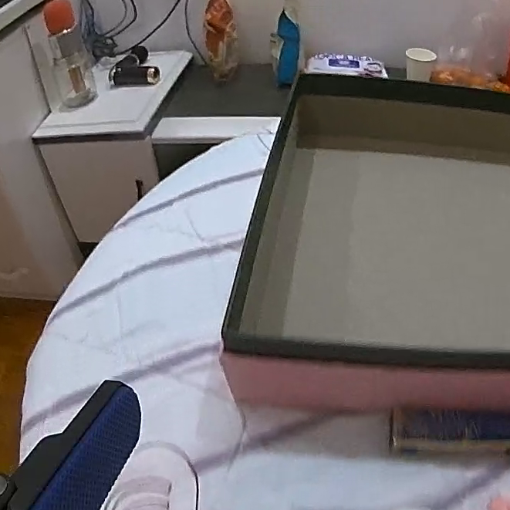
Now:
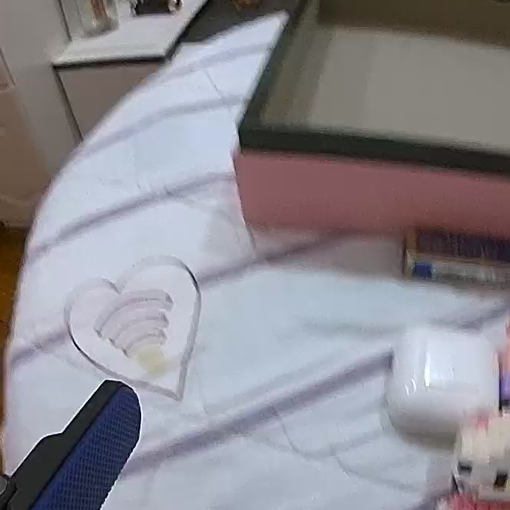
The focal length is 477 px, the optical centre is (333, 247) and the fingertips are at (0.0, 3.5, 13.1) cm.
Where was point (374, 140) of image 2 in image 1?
[356, 347]
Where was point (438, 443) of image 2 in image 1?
out of view
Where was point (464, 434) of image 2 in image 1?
out of view
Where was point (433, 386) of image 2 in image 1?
out of view
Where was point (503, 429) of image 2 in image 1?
out of view
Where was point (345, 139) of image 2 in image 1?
[328, 347]
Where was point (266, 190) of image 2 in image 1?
[254, 383]
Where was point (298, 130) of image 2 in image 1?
[281, 340]
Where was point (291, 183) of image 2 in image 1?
[277, 378]
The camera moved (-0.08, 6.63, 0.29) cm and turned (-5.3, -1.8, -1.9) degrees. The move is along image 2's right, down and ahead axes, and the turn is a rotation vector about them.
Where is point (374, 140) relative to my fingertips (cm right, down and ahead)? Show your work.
In image 1: (356, 347)
Lens distortion: small
Without the rotation = (356, 347) rotated by (5.3, 1.8, 1.9) degrees = (368, 303)
Shift in y = 303 − 140 = 163 px
Pixels from centre = 303 − 247 = 56 px
Depth = (focal length × move down − pixels from centre × move ahead) ÷ shift = (477 × 6.63 − 56 × 0.29) ÷ 163 = (3162.51 − 16.24) ÷ 163 = 3146.27 ÷ 163 = 19.3 cm
Right of the camera ≈ 1.7 cm
Down from the camera ≈ -4.5 cm
Offset = (right, down, depth) − fingertips = (1.7, -4.5, 19.3) − (0.0, 3.5, 13.1) = (1.7, -8.0, 6.2) cm
Between the fingers? no
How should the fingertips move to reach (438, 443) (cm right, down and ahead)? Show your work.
In image 1: out of view, so can't triangulate
Depth by eye ≈ 16.5 cm
Right of the camera ≈ 3.9 cm
Down from the camera ≈ 7.3 cm
Offset = (right, down, depth) − fingertips = (3.9, 7.3, 16.5) − (0.0, 3.5, 13.1) = (3.9, 3.8, 3.4) cm
Between the fingers? no
